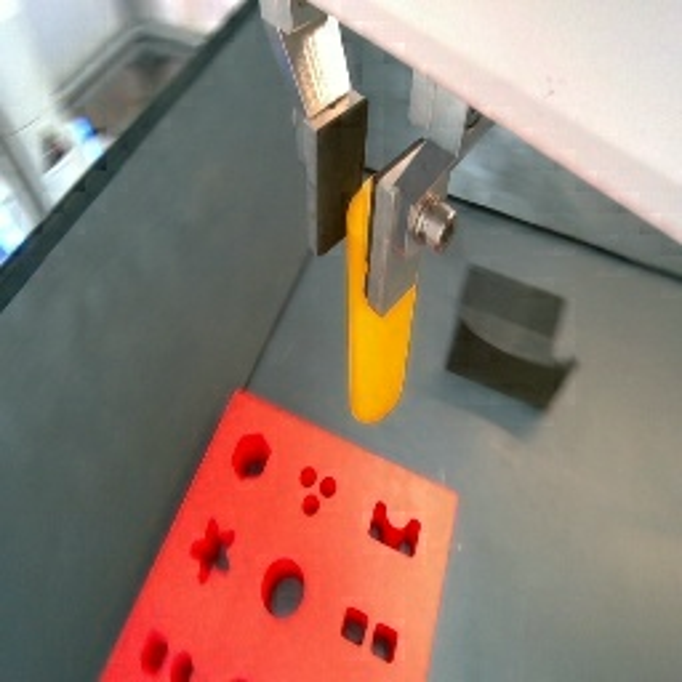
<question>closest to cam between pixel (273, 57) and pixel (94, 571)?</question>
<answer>Pixel (94, 571)</answer>
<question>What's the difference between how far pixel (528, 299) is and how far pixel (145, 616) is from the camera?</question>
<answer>About 17.5 centimeters</answer>
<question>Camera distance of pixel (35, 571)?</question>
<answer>About 32.4 centimeters</answer>
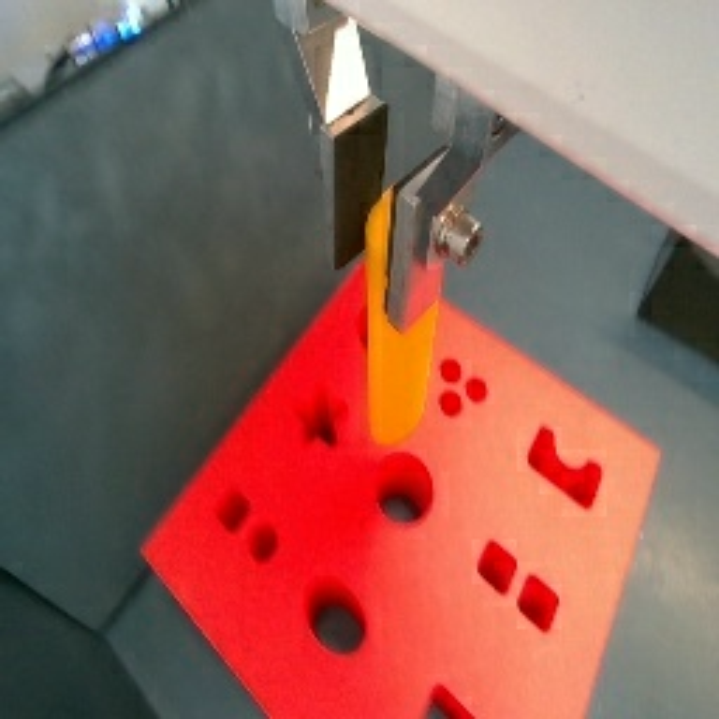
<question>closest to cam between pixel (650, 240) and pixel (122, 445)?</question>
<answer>Pixel (122, 445)</answer>
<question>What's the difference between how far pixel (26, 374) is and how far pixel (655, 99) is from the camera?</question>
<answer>About 20.3 centimeters</answer>
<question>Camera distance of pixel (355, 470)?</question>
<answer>About 27.6 centimeters</answer>
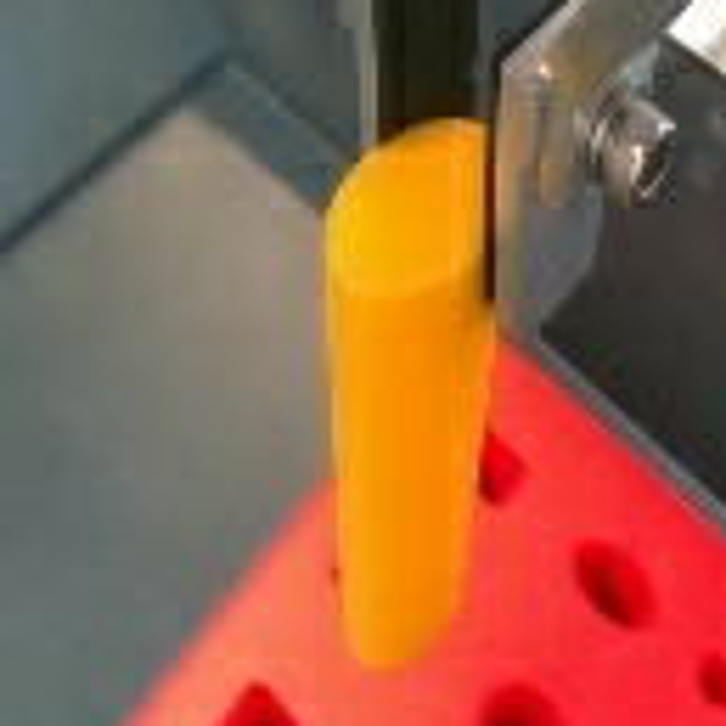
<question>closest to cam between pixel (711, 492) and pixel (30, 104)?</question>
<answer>Pixel (711, 492)</answer>
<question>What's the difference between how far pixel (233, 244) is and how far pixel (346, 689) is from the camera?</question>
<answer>About 17.1 centimeters</answer>
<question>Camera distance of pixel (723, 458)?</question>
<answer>About 44.0 centimeters</answer>
